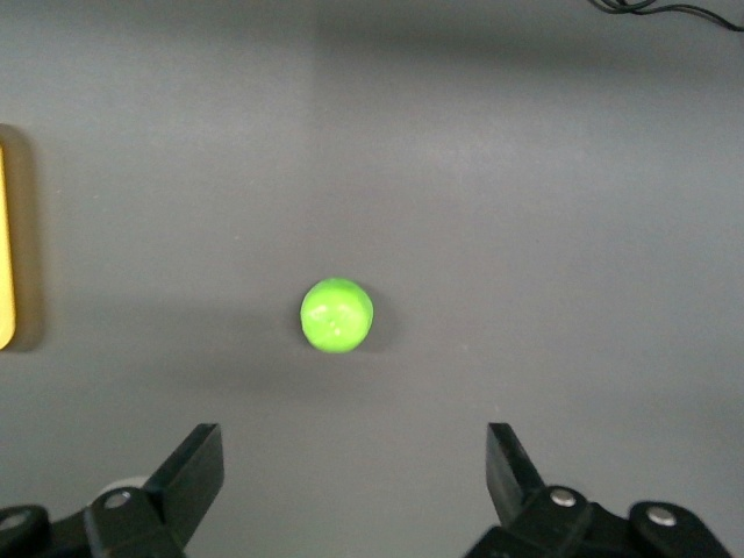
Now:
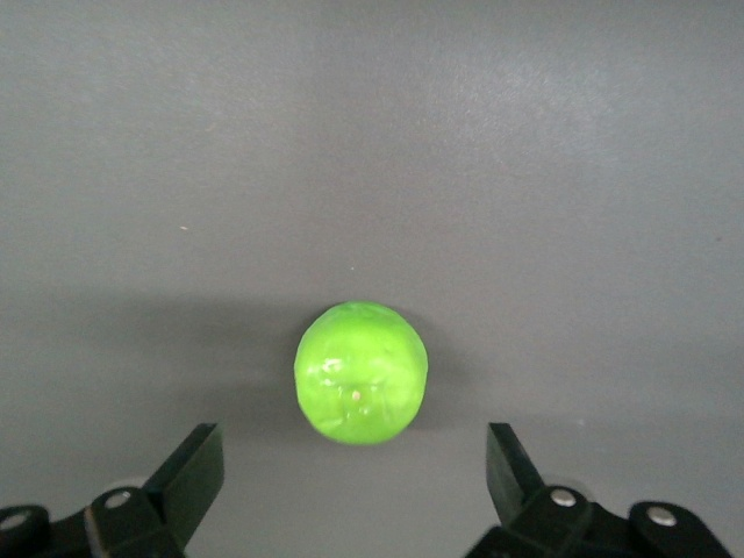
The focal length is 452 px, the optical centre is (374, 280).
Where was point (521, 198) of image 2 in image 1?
[422, 223]
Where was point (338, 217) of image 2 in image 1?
[322, 235]
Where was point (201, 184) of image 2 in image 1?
[246, 217]
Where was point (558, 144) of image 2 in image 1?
[442, 193]
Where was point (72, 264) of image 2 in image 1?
[174, 262]
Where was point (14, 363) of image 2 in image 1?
[141, 318]
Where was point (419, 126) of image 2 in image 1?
[365, 184]
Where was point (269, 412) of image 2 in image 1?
[285, 344]
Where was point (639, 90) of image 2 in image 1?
[485, 163]
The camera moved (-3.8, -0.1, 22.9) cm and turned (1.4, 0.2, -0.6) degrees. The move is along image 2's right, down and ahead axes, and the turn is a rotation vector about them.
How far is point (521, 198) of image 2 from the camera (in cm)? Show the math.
In image 1: (422, 223)
Lens distortion: small
Corrected for the turn = (422, 223) rotated by (-1.4, -0.2, 0.6) degrees = (421, 235)
Shift in x = 421 - 521 = -100 px
Pixels from centre = 421 - 374 = 47 px
Depth = (focal length * move right - pixels from centre * move ahead) / shift = (452 * (-3.8) - 47 * 22.9) / (-100) = (-1717.6 - 1076.3) / (-100) = -2793.9 / (-100) = 27.9 cm
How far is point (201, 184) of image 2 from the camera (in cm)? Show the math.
In image 1: (246, 217)
Lens distortion: small
Corrected for the turn = (246, 217) rotated by (-1.4, -0.2, 0.6) degrees = (245, 227)
Shift in x = 245 - 201 = 44 px
Pixels from centre = 245 - 374 = -129 px
Depth = (focal length * move right - pixels from centre * move ahead) / shift = (452 * (-3.8) - (-129) * 22.9) / 44 = (-1717.6 - (-2954.1)) / 44 = 1236.5 / 44 = 28.1 cm
